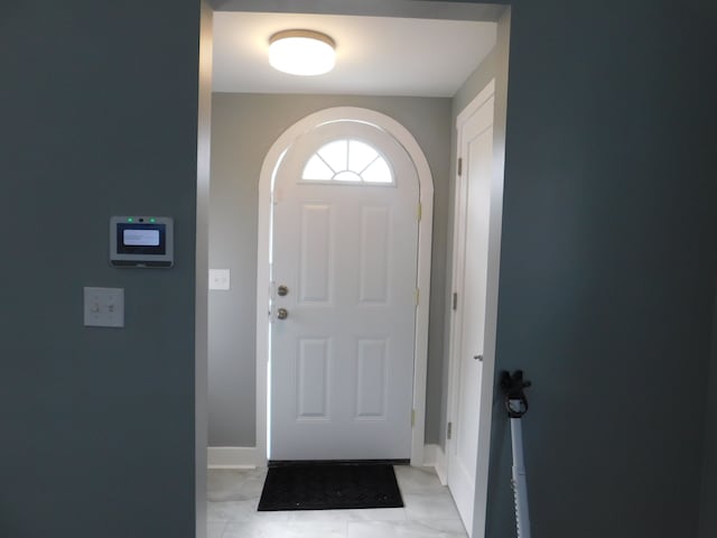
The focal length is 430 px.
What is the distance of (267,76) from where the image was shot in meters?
2.32

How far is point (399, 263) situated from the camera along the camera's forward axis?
8.72 ft

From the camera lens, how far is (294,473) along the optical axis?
2.60m

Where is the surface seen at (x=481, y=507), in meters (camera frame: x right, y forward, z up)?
(0.37, 1.29, -0.71)

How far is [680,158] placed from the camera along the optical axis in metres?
1.26

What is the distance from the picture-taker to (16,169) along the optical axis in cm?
120

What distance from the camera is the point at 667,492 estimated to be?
130 cm

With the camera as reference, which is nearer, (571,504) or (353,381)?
(571,504)

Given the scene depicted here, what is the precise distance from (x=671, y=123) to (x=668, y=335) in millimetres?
623

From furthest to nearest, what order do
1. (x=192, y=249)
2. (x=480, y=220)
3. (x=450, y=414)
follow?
(x=450, y=414), (x=480, y=220), (x=192, y=249)

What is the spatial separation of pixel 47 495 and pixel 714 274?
2063mm

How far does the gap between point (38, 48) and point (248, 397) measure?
204cm

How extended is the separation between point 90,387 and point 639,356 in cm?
161

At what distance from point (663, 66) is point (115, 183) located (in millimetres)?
1601

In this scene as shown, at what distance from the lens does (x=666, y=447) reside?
1.29m

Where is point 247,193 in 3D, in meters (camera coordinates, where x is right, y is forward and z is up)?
(-0.67, 2.59, 0.46)

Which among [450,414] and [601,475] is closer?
[601,475]

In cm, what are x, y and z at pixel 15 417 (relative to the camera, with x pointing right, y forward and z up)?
(-99, 123, -43)

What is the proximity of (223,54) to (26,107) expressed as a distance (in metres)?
1.07

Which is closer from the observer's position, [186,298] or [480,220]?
[186,298]

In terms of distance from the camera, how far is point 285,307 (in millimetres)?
2643

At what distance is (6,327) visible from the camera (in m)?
1.22

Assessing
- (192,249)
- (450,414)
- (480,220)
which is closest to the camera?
(192,249)
